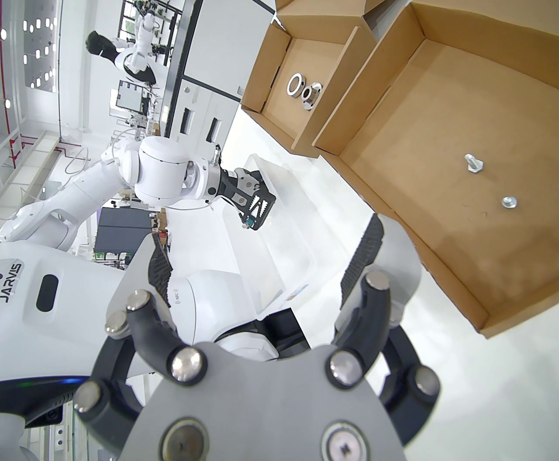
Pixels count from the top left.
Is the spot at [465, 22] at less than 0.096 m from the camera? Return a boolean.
false
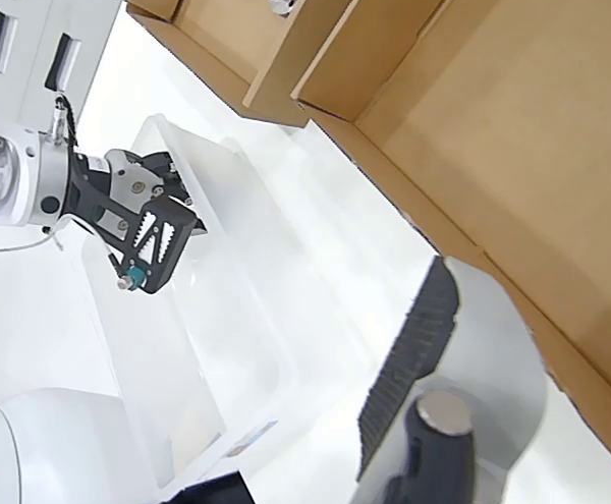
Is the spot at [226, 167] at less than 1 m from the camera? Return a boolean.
true
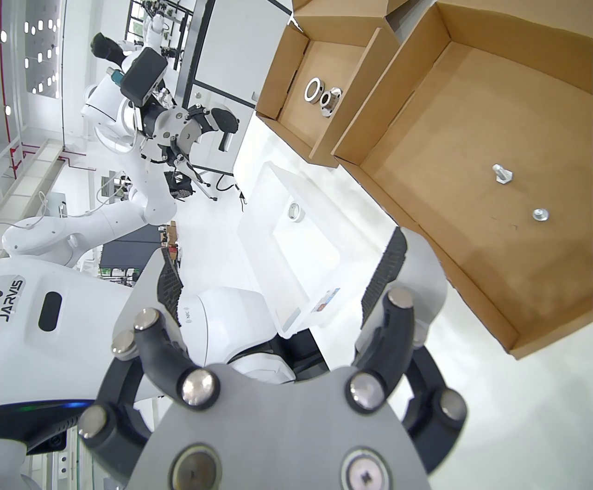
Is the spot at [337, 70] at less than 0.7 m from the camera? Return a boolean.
true
